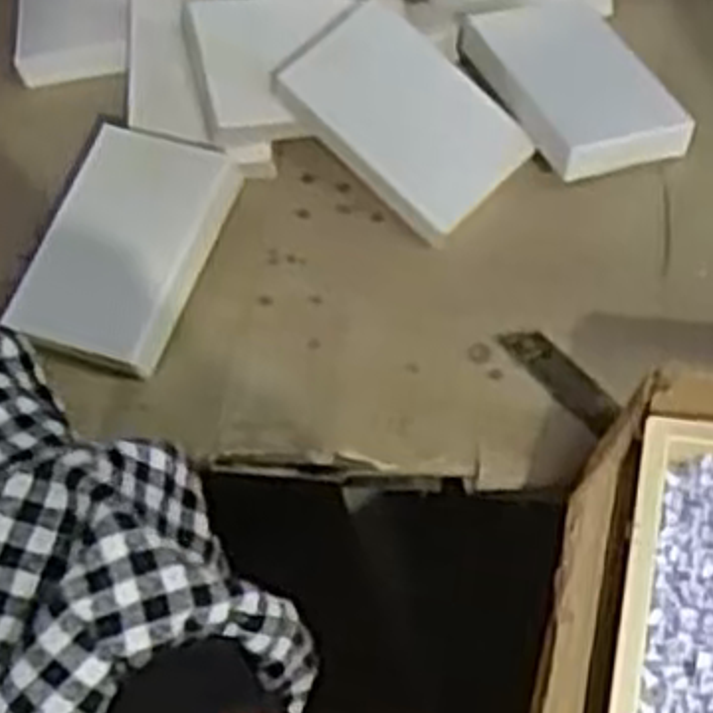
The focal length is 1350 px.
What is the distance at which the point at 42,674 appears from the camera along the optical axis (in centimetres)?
28.1

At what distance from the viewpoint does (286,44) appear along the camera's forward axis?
0.668 m

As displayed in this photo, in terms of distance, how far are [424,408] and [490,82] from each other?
187 mm

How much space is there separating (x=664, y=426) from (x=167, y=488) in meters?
0.265

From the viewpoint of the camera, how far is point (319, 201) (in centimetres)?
68.6

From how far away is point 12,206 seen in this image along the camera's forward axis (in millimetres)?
726

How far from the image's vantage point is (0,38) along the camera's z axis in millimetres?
786

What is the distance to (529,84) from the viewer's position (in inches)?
26.40

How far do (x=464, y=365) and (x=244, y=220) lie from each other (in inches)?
5.84

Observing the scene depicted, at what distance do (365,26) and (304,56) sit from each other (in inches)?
1.53

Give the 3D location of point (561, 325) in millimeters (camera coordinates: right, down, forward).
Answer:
(94, -14, 615)

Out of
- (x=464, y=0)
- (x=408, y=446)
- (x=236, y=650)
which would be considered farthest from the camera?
(x=464, y=0)

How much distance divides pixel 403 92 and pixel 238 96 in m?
0.081

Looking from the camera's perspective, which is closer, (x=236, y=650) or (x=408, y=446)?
(x=236, y=650)

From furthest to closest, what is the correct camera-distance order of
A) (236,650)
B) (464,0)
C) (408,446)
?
(464,0), (408,446), (236,650)

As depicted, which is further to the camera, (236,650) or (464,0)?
(464,0)

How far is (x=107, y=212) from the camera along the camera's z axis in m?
0.647

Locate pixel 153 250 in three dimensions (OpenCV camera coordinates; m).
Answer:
(-0.092, -0.049, 0.635)

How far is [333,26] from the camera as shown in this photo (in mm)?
665

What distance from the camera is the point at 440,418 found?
23.61 inches

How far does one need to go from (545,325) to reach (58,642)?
0.373 meters

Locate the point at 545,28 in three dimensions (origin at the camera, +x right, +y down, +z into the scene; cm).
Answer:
(9.9, -17.1, 69.4)
